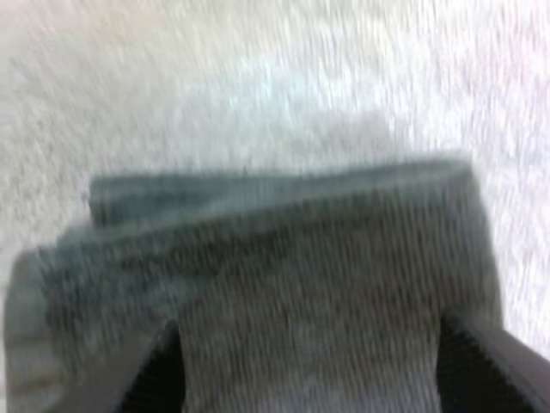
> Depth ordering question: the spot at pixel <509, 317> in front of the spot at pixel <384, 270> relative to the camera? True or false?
False
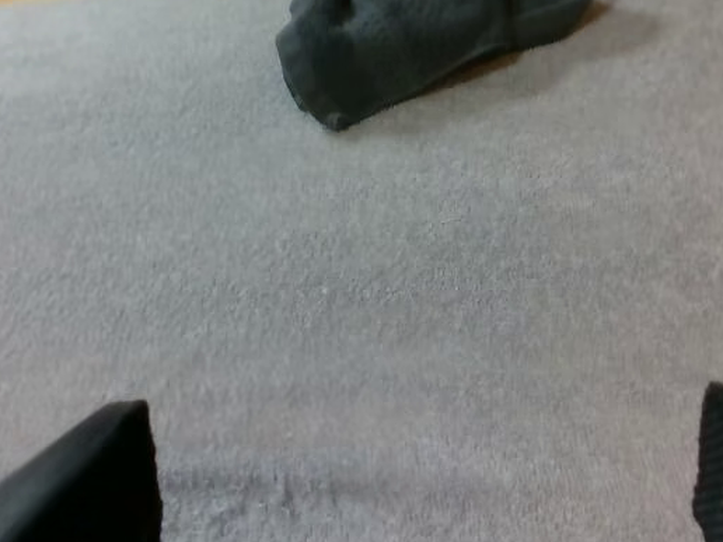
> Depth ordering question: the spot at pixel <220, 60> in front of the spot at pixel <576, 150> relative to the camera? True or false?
False
